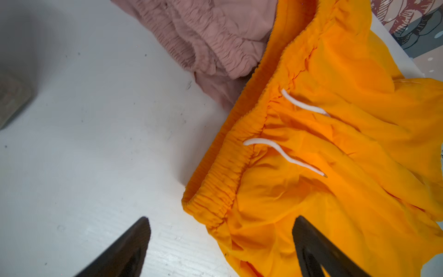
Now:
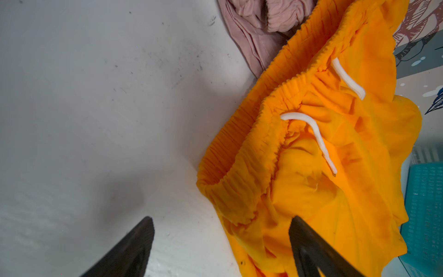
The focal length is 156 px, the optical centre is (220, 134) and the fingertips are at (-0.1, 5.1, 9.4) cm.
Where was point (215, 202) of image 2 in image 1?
[191, 213]
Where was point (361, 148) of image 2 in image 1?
[333, 152]
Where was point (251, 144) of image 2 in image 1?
[215, 171]
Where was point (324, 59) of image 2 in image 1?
[273, 92]
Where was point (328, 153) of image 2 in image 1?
[301, 162]
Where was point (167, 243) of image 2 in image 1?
[176, 243]
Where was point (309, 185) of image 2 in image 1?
[270, 194]
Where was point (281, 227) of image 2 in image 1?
[245, 228]
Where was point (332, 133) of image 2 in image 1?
[298, 146]
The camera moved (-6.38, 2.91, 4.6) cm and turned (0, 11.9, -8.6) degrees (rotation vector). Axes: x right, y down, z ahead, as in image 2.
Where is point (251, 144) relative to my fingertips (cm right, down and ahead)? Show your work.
Match in image 1: (215, 171)
Lens distortion: small
Without the rotation = (215, 171) rotated by (0, -11.9, 8.6) degrees = (176, 169)
Disparity in x = 176 − 251 = -75 px
Pixels from centre = 176 − 220 = -44 px
Depth = (focal length × move right − pixels from centre × move ahead) ÷ disparity = (156 × (-6.38) − (-44) × 4.6) ÷ (-75) = (-995.28 − (-202.4)) ÷ (-75) = -792.88 ÷ (-75) = 10.6 cm
Right of the camera = (x − centre x) × depth ÷ focal length = (251 − 220) × 10.6 ÷ 156 = 2.1 cm
Down from the camera = (y − centre y) × depth ÷ focal length = (144 − 134) × 10.6 ÷ 156 = 0.7 cm
Offset = (right, down, depth) − fingertips = (2.1, 0.7, 10.6) − (-0.1, 5.1, 9.4) = (2.2, -4.4, 1.2) cm
Is that point where the fingertips would close? no
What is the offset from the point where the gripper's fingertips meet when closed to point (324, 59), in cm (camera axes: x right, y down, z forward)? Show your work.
Match in image 1: (273, 92)
Lens distortion: small
Without the rotation = (273, 92) rotated by (0, -11.9, 8.6) degrees = (244, 100)
Disparity in x = 244 − 324 = -80 px
Pixels from centre = 244 − 220 = 24 px
Depth = (focal length × move right − pixels from centre × move ahead) ÷ disparity = (156 × (-6.38) − 24 × 4.6) ÷ (-80) = (-995.28 − 110.4) ÷ (-80) = -1105.68 ÷ (-80) = 13.8 cm
Right of the camera ≈ 9.3 cm
Down from the camera ≈ -6.2 cm
Offset = (right, down, depth) − fingertips = (9.3, -6.2, 13.8) − (-0.1, 5.1, 9.4) = (9.4, -11.3, 4.4) cm
Is that point where the fingertips would close? no
